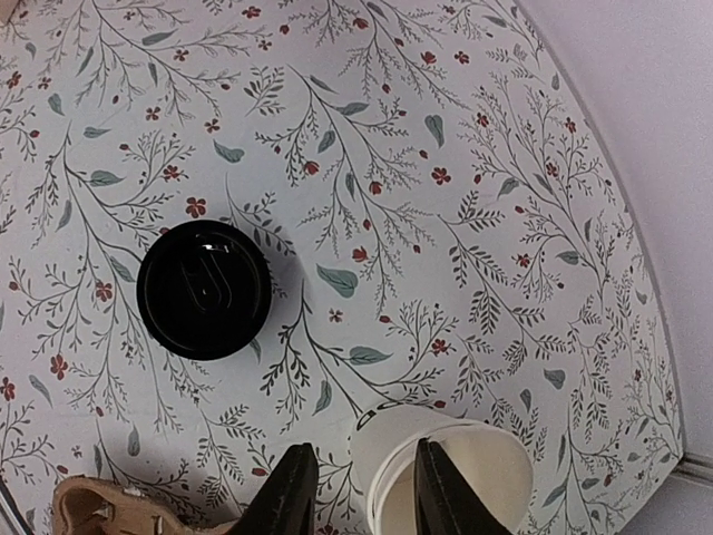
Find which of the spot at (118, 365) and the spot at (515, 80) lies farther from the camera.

the spot at (515, 80)

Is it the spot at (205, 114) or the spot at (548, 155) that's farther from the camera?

the spot at (548, 155)

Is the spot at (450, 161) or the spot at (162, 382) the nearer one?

the spot at (162, 382)

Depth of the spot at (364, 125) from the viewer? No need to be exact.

30cm

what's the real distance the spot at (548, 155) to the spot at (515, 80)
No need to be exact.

9cm

